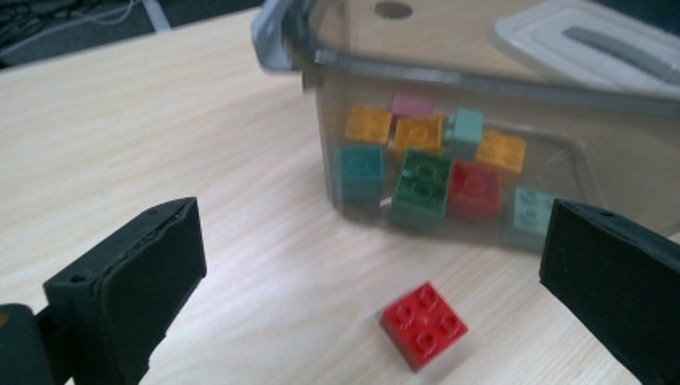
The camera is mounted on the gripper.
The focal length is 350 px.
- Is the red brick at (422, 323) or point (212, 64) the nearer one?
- The red brick at (422, 323), I think.
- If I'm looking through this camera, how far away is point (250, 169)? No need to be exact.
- Estimated at 26 cm.
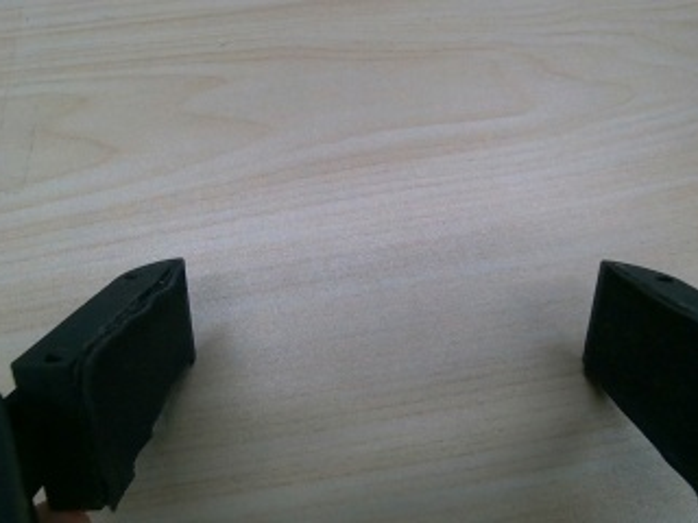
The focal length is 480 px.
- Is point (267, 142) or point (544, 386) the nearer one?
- Point (544, 386), I think.
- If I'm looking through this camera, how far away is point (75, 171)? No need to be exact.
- Estimated at 13 cm.
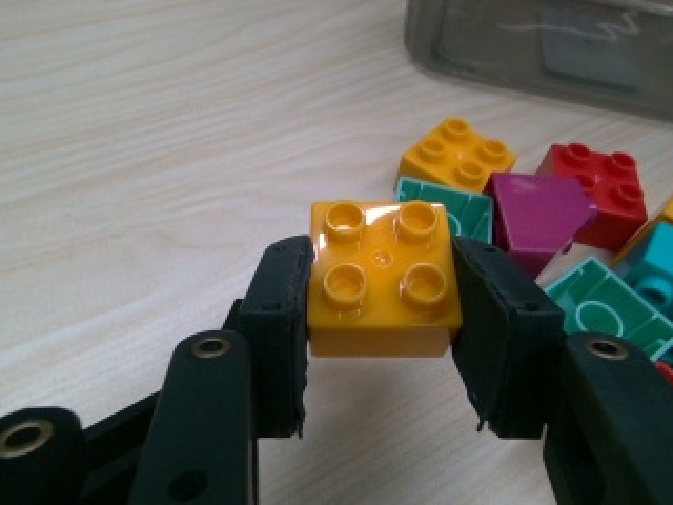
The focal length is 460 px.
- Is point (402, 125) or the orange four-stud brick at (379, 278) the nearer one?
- The orange four-stud brick at (379, 278), I think.
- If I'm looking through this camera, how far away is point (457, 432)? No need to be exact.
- Estimated at 13 cm.
